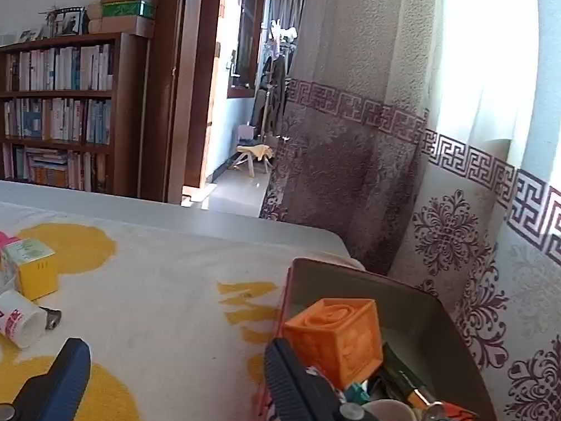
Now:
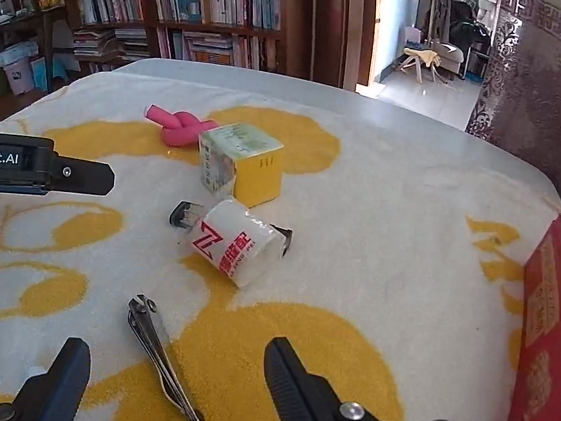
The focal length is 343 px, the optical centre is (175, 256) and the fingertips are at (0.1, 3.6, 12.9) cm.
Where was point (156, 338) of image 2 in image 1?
out of view
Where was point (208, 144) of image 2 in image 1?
[5, 255]
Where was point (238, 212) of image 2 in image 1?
[15, 298]
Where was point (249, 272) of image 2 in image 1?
[26, 338]
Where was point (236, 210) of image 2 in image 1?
[14, 297]
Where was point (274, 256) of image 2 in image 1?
[42, 326]
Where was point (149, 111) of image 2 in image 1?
out of view
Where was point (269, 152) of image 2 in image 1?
[43, 258]
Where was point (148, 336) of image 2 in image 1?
out of view
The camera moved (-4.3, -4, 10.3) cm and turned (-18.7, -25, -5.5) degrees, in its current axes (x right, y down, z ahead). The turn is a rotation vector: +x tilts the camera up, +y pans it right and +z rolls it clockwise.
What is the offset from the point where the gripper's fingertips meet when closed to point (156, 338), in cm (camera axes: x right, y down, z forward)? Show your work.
In image 1: out of view, so can't triangulate
Estimated depth: about 17.0 cm
Right of the camera = (x - centre x) * depth / focal length = (156 - 175) * 17.0 / 343 = -0.9 cm
Down from the camera = (y - centre y) * depth / focal length = (338 - 256) * 17.0 / 343 = 4.1 cm
From the fingertips = (right, down, depth) - fingertips = (-0.9, 4.1, 17.0) - (0.1, 3.6, 12.9) = (-1.0, 0.5, 4.1) cm
Would closing now pinch that exact spot? no
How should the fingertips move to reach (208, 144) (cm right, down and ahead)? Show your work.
In image 1: (5, 255)
Lens distortion: too large to triangulate
Estimated depth: about 23.7 cm
Right of the camera: about 2.4 cm
Down from the camera: about -8.1 cm
From the fingertips = (right, down, depth) - fingertips = (2.4, -8.1, 23.7) - (0.1, 3.6, 12.9) = (2.3, -11.7, 10.8) cm
Would closing now pinch that exact spot? no
